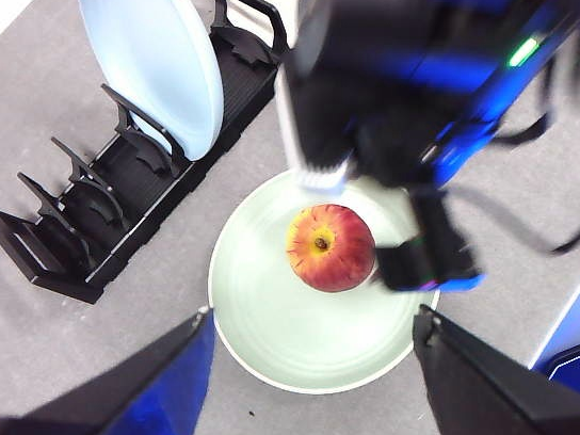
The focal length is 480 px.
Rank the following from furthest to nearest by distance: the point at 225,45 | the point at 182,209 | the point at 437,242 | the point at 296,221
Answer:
the point at 225,45, the point at 182,209, the point at 296,221, the point at 437,242

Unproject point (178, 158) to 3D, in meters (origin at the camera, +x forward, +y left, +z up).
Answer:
(0.492, 0.111, 0.059)

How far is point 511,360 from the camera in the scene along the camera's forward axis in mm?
95

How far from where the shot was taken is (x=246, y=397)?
40.9cm

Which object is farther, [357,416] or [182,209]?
[182,209]

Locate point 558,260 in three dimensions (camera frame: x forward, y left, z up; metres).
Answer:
(0.375, -0.213, -0.034)

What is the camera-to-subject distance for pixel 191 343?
0.110 metres

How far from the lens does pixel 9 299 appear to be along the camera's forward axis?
1.724ft

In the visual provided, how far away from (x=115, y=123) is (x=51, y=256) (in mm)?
184

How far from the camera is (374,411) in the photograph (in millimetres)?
374

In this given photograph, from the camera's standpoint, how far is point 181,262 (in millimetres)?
480

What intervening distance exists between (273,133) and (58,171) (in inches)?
10.38

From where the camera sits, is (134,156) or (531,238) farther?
(134,156)

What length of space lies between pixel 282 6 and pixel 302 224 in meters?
0.285

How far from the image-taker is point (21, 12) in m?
0.727

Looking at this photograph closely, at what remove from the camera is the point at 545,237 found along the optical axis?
0.385 metres

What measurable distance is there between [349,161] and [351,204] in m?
0.233

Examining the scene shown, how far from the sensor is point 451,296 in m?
0.389

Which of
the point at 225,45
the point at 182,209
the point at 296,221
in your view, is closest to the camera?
the point at 296,221

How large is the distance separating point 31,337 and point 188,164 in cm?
23.2

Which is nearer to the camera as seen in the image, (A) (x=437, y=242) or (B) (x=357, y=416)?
(A) (x=437, y=242)

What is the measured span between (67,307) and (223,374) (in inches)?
7.36

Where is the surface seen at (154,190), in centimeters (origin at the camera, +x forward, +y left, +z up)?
(51.1, 14.1, 2.8)
